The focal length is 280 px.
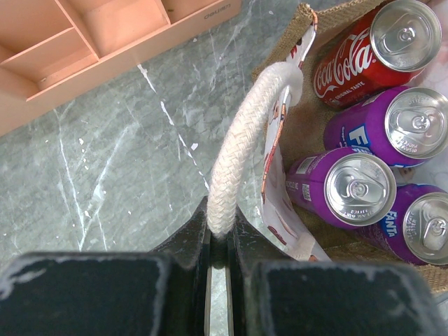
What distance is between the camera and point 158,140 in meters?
0.31

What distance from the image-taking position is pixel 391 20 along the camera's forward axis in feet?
0.65

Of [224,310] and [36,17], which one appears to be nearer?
[36,17]

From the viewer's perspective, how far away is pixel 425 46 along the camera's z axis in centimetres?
20.0

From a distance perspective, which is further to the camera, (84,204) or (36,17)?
(84,204)

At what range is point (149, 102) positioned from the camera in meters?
0.31

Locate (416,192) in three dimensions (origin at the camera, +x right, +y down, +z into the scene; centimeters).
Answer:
(15.1, 1.7, 21.1)

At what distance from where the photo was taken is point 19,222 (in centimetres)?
30.9

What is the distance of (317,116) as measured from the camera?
0.31m

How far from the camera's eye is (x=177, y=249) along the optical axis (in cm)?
8.8

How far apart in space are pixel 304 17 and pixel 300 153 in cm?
17.2

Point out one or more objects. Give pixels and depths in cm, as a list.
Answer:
- red Coke can [378,42]: 20.0 cm

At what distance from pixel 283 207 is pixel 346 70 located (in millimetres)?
129

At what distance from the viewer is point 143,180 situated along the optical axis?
0.31m

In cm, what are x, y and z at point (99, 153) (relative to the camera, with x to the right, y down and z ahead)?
(-14.0, -1.9, 31.0)

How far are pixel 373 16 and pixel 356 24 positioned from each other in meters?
0.01

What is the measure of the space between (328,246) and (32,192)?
0.34 metres
